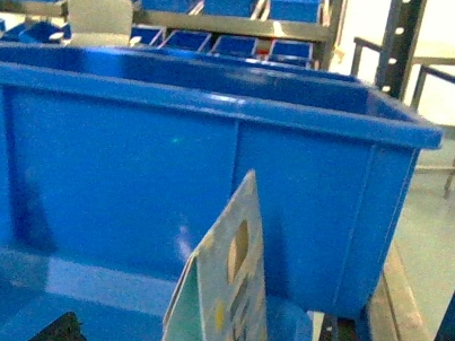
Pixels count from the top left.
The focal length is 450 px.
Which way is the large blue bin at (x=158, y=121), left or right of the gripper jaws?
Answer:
Easy: left.
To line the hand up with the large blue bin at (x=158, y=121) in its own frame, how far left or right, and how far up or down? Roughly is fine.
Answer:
Move 7 cm left and 3 cm down.
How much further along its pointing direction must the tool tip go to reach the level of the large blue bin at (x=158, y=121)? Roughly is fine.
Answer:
25 cm.
